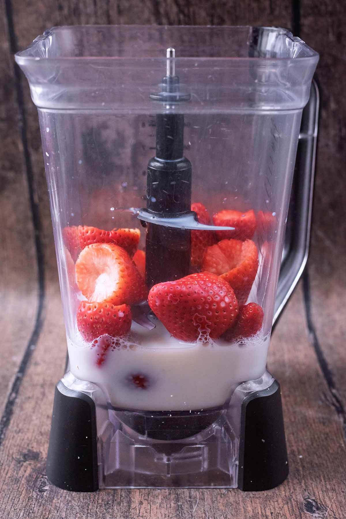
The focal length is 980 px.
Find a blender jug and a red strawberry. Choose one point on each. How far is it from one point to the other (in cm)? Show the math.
Blender jug: at (168, 246), depth ≈ 55.2 cm
Red strawberry: at (194, 306), depth ≈ 53.7 cm
Offset across the image ≈ 3.6 cm
Depth offset = 55.2 − 53.7 = 1.5 cm
Total distance = √(offset across the image² + depth offset²) = √(3.6² + 1.5²) = 3.9 cm
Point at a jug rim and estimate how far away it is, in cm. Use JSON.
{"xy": [182, 59], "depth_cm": 51.8}
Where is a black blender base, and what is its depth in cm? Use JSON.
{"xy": [84, 439], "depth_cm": 56.7}
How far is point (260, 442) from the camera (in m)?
0.570
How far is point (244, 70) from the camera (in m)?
0.523
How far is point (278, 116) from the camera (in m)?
0.542
